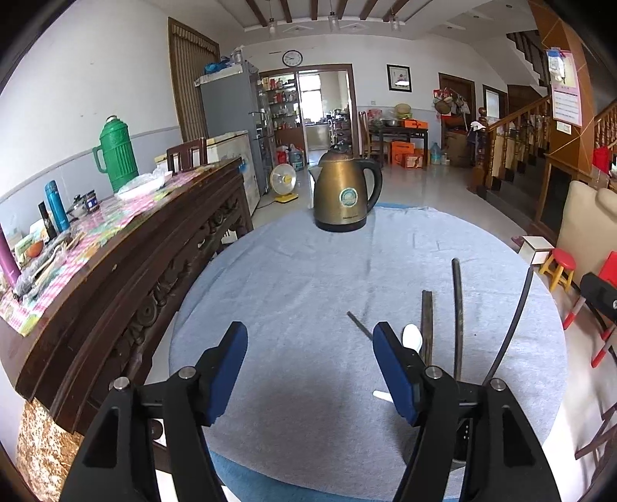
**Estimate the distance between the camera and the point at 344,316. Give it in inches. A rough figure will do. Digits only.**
16

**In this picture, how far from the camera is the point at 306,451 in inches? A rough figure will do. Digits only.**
9

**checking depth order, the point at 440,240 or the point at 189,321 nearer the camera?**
point at 189,321

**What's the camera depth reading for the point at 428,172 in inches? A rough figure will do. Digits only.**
143

